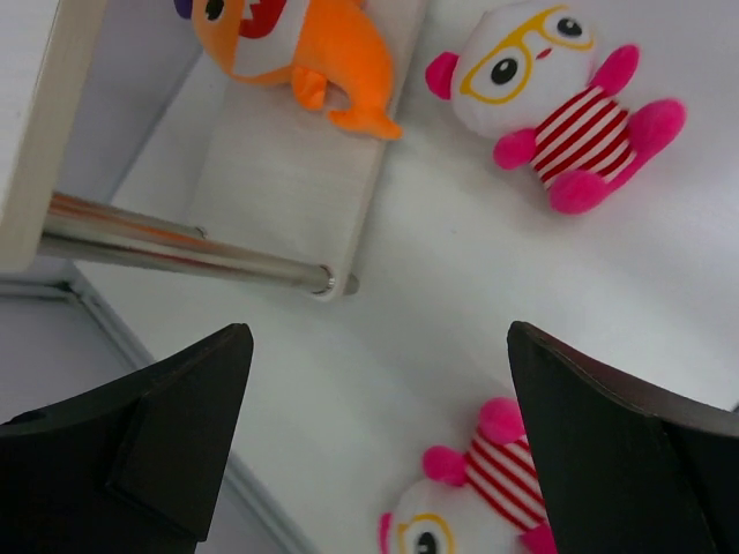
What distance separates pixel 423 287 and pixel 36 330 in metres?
0.518

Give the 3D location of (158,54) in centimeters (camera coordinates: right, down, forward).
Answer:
(-28.3, -29.1, 58.2)

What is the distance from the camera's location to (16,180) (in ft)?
0.531

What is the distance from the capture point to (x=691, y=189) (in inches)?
14.95

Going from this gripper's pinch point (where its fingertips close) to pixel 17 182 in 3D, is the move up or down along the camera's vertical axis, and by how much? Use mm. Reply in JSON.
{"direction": "up", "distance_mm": 54}

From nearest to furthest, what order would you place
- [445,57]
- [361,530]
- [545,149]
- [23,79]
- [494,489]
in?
[23,79]
[494,489]
[545,149]
[445,57]
[361,530]

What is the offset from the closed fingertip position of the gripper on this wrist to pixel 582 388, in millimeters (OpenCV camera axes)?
(42, 4, -55)

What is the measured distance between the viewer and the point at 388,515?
0.398m

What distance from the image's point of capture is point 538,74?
0.359 m

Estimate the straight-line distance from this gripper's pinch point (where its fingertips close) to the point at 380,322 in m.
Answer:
0.322

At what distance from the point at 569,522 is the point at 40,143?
208 millimetres

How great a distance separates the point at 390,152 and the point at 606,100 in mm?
210

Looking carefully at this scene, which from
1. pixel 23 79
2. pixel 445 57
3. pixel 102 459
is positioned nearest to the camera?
pixel 102 459

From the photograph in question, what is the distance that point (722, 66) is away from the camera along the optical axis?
38.1 cm

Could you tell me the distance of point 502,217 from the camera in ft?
1.427

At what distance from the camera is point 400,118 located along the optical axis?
484mm

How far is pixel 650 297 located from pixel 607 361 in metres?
0.066

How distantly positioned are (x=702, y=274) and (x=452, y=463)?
0.854 ft

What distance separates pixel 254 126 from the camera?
0.474m

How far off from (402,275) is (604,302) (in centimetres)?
19.0

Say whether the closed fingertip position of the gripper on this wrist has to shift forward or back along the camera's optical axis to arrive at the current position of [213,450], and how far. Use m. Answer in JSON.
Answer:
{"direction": "back", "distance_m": 0.032}

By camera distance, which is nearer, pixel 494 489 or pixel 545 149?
pixel 494 489

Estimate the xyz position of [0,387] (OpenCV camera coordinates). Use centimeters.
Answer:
(-41.2, 12.0, 49.0)

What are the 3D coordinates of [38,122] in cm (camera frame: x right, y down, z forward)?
(-12.3, -5.6, 16.2)

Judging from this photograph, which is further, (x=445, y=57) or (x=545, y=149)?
(x=445, y=57)

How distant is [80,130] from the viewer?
0.569m

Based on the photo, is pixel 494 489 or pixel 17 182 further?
pixel 494 489
